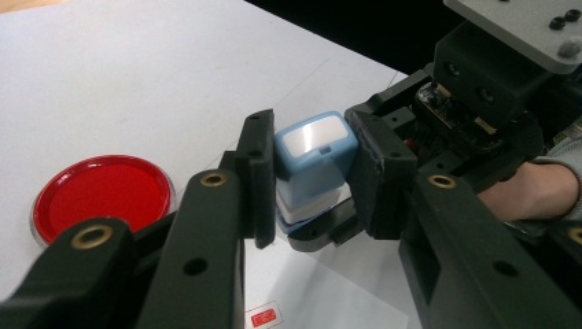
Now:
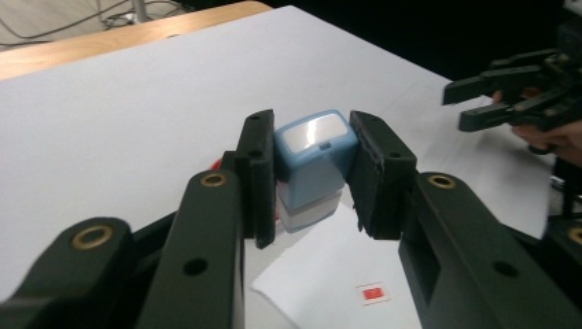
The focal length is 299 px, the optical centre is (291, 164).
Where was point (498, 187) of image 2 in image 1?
hidden
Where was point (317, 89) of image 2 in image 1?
[215, 72]
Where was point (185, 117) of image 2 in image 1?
[31, 116]
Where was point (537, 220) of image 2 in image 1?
hidden
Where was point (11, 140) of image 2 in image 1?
out of view
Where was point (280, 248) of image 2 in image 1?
hidden
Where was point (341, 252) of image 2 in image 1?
hidden
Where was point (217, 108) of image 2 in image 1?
[80, 102]
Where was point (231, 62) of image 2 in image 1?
[106, 43]
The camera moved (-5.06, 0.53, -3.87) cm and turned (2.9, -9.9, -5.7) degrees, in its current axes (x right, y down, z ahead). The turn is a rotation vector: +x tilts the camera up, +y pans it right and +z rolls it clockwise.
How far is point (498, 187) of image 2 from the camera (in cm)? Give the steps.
In image 1: hidden, so can't triangulate
Estimated depth ~ 32.0 cm
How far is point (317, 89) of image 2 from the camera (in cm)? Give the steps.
In image 1: (215, 72)
Lens distortion: small
Without the rotation = (215, 72) rotated by (-2.9, 9.9, 5.7) degrees = (277, 86)
Parallax in x = 277 - 317 = -40 px
Pixels from centre = 277 - 291 = -14 px
Depth = (focal length * move right - pixels from centre * move ahead) / parallax = (299 * (-5.06) - (-14) * (-3.87)) / (-40) = (-1512.94 - 54.18) / (-40) = -1567.12 / (-40) = 39.2 cm
